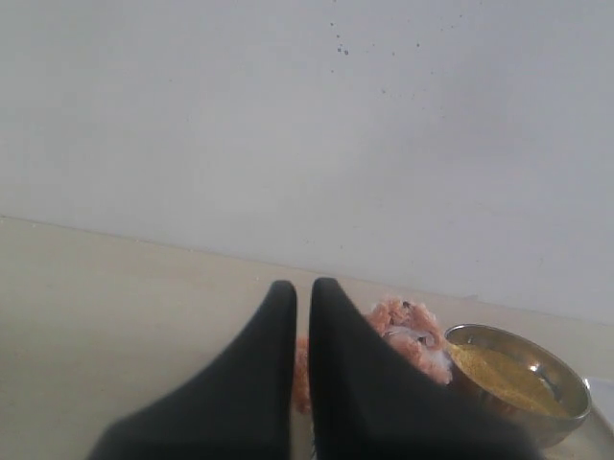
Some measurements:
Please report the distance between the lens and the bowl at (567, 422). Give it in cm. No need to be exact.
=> roughly 41 cm
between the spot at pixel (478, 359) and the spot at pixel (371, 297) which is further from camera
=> the spot at pixel (371, 297)
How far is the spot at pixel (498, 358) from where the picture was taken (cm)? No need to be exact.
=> roughly 52 cm
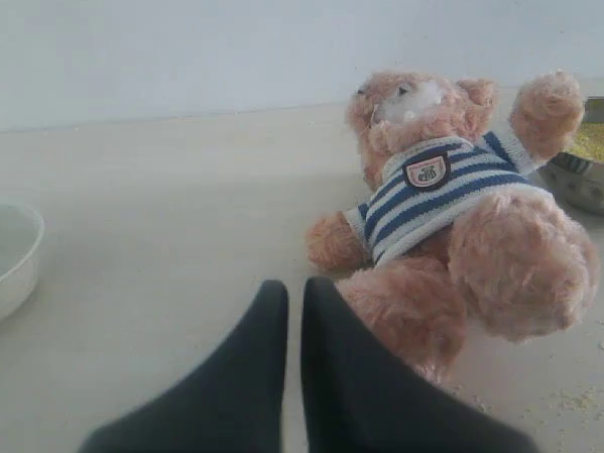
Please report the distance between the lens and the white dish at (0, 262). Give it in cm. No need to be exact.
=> roughly 43 cm
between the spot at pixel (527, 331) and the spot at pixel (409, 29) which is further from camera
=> the spot at pixel (409, 29)
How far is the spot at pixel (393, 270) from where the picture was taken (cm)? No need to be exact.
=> roughly 28 cm
